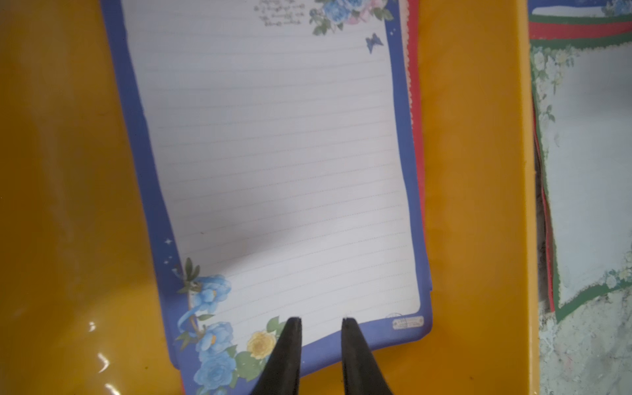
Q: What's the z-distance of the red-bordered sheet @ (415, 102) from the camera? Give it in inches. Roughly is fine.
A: I'd say 6 inches.
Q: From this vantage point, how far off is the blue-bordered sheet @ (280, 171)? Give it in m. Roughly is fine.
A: 0.13 meters, roughly.
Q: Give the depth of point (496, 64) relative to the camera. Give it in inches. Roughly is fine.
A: Maybe 4 inches.
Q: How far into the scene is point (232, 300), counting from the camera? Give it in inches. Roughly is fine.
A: Roughly 5 inches from the viewpoint.
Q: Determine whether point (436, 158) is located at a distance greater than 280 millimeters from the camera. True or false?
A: false
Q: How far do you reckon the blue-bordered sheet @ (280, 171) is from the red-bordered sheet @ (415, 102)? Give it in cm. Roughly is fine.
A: Somewhere around 10 centimeters.
